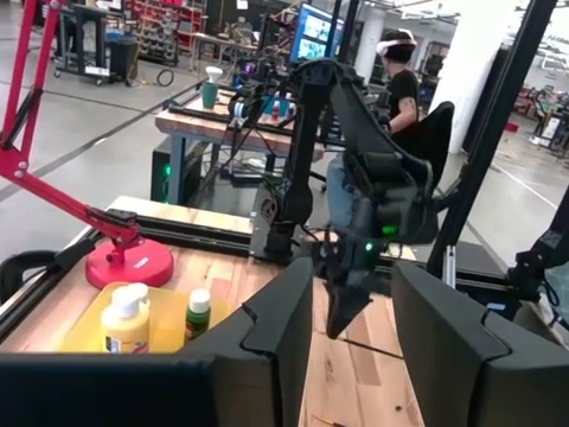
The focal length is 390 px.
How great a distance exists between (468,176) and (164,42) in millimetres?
5707

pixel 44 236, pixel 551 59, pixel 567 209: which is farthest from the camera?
pixel 551 59

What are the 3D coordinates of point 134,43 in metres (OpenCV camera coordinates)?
(-2.029, -2.316, 5.420)

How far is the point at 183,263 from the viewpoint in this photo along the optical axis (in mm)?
786

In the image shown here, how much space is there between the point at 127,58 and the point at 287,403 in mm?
6125

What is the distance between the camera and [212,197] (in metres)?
2.771

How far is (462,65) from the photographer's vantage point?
13.263ft

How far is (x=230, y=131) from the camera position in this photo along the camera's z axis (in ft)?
5.879

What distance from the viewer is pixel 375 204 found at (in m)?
0.511

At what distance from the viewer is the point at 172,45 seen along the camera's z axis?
5.529m

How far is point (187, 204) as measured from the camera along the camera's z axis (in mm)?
2381

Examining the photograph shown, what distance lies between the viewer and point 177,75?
5.879 metres

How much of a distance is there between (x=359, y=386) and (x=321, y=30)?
2.742 meters

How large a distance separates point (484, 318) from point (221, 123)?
1893 mm

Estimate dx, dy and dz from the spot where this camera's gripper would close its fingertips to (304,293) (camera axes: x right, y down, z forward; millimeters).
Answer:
(-16, -2, -24)

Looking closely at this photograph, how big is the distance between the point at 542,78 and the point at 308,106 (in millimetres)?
5233

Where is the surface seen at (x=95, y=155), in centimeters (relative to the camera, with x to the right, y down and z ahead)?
(-155.8, -47.6, 332.7)

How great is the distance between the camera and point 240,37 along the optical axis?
521.5cm

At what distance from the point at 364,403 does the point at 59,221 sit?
91.58 inches

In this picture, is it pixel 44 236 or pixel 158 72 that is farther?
pixel 158 72

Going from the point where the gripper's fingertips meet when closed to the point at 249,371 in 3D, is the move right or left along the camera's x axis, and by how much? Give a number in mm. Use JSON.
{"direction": "left", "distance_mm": 25}

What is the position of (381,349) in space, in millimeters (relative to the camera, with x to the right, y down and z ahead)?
(169, 238, 656)

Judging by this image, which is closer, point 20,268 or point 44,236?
point 20,268

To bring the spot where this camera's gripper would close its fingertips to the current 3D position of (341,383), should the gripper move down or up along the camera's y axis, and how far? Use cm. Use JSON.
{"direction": "down", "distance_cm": 24.1}

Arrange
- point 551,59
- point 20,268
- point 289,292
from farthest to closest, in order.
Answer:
point 551,59
point 20,268
point 289,292

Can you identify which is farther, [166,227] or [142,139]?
[142,139]

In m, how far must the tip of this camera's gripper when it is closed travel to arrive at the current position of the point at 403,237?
0.395
